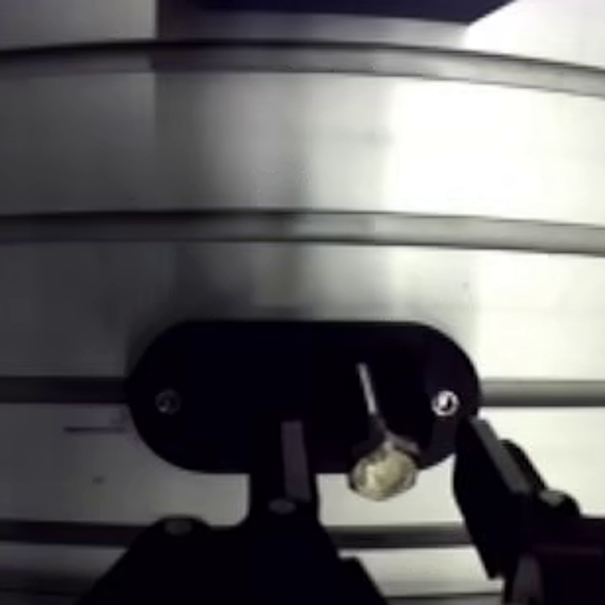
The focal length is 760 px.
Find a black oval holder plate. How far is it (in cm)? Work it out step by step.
Location: (211, 393)
Edges: (126, 396), (480, 396)
Span in pixels = 480 - 126 = 354 px
Physical span: about 10.5 cm
Distance = focal length * physical span / span in pixels = 760 * 10.5 / 354 = 22.5 cm
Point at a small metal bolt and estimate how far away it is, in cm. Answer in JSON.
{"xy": [378, 464], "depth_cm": 18.2}
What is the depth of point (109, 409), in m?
0.229
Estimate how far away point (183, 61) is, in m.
0.204
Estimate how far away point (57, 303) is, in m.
0.220
